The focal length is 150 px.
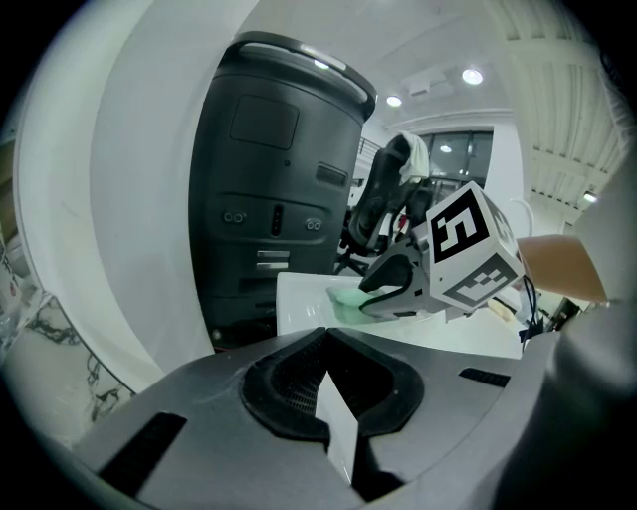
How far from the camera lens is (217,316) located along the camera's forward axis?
41.9 cm

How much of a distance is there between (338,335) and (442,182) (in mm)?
6130

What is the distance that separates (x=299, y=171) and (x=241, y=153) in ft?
0.50

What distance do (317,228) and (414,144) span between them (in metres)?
0.81

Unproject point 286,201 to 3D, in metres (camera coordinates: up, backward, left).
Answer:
(0.141, -0.391, 0.101)

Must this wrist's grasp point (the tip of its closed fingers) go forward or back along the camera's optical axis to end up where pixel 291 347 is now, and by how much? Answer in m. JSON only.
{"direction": "back", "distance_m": 0.036}

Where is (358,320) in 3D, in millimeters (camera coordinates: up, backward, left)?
(-93, -197, -49)

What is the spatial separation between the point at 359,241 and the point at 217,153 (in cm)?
88.0

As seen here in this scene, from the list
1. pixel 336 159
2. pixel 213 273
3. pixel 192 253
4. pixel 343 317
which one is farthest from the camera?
pixel 336 159

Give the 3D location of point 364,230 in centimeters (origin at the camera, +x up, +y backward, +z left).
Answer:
(15.8, -101.0, -28.5)

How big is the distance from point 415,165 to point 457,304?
3.033 feet

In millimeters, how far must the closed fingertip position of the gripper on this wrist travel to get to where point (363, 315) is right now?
116

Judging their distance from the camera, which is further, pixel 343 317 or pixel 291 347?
pixel 343 317

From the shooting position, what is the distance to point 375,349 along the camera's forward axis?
72 millimetres

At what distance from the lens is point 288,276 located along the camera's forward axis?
23.9cm

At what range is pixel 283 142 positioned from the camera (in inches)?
12.62

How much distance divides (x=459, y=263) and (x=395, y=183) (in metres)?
0.97

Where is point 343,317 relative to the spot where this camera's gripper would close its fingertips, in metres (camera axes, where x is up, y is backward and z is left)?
(-0.034, -0.086, -0.020)

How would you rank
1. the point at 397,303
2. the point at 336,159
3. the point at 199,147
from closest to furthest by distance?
the point at 397,303 < the point at 199,147 < the point at 336,159

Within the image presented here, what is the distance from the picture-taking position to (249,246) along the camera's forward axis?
390 mm

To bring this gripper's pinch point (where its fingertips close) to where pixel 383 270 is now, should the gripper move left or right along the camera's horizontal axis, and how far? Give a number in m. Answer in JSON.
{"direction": "right", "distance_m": 0.082}

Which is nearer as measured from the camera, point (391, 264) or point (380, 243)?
point (391, 264)

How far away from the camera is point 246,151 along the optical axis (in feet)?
0.96

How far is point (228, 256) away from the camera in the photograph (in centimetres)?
37.2

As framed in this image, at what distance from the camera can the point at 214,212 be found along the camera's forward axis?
31.7 cm

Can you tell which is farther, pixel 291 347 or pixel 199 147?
pixel 199 147

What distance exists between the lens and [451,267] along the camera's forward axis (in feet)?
0.31
